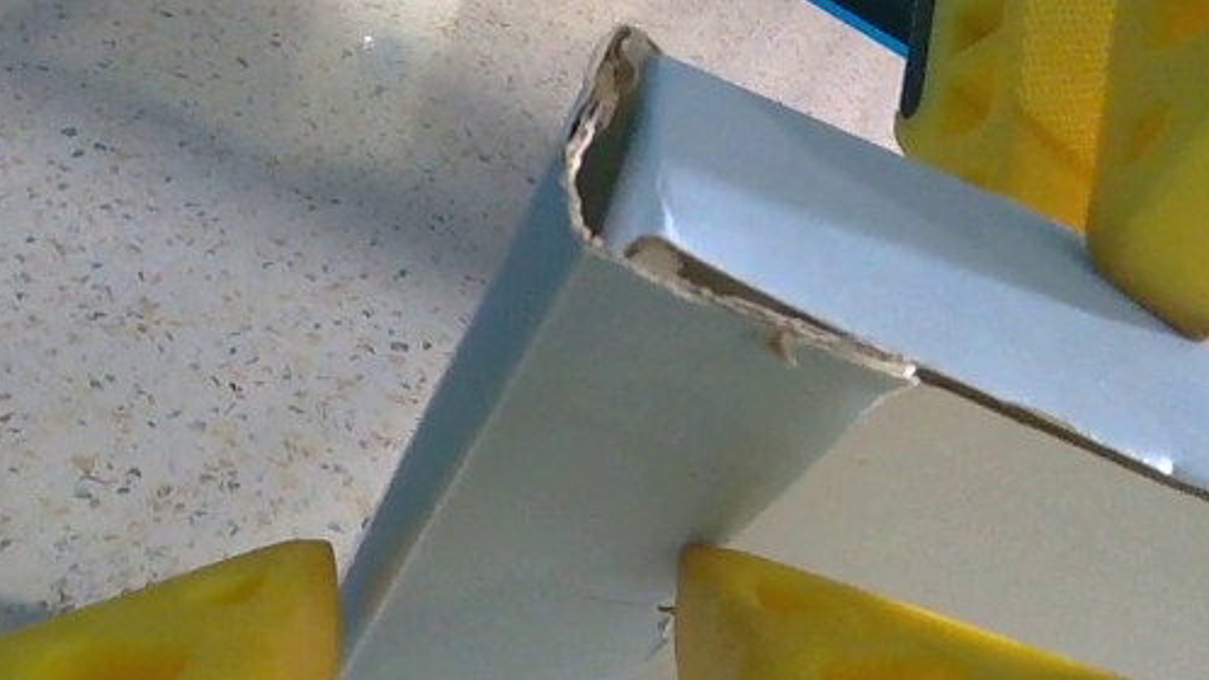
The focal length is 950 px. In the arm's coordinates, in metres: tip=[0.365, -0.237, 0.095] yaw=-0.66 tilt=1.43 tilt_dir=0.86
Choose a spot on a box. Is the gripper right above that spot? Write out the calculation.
Box: pixel (727, 275)
Where the gripper would land: (505, 598)
Gap right in the picture ≈ 0.001 m
Gap up in the picture ≈ 0.001 m
Picture right, in the arm's axes = (cos(yaw), sin(yaw)) = (cos(-0.66), sin(-0.66)) = (0.790, -0.613)
Picture up, in the arm's axes = (-sin(yaw), cos(yaw)) = (0.613, 0.790)
Move = gap right × picture right + gap up × picture up = 0.001 × (0.790, -0.613) + 0.001 × (0.613, 0.790) = (0.001, 0.000) m
Target = tip + move = (0.365, -0.237) + (0.001, 0.000) = (0.366, -0.237) m
Length of the move = √(0.001² + 0.000²) = 0.001 m
Lined up (within 0.02 m)? 0.001 < 0.02, so yes
